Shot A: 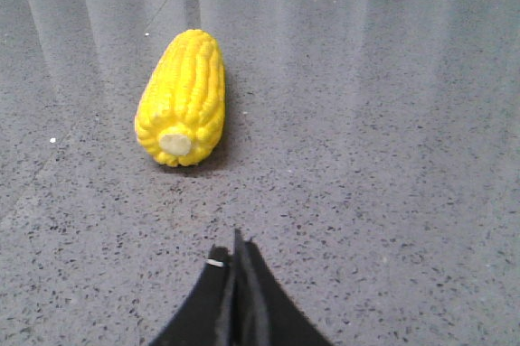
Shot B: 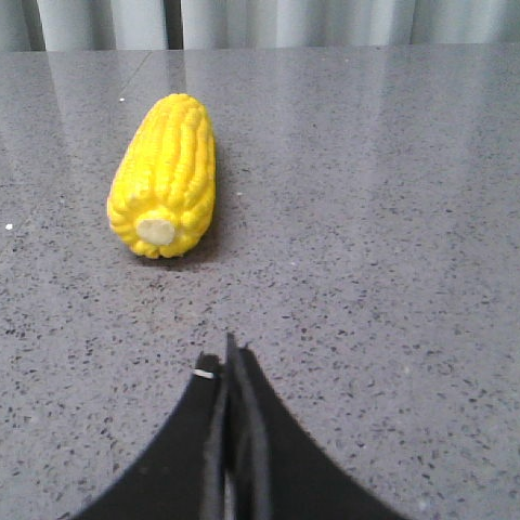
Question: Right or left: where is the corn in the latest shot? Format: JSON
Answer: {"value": "left"}

